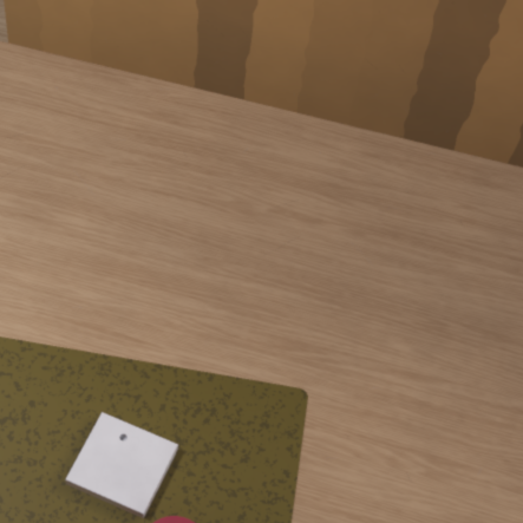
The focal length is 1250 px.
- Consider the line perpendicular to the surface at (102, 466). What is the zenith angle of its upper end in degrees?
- Around 0 deg
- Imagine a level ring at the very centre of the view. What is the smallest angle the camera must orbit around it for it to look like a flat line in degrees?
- Around 56 deg
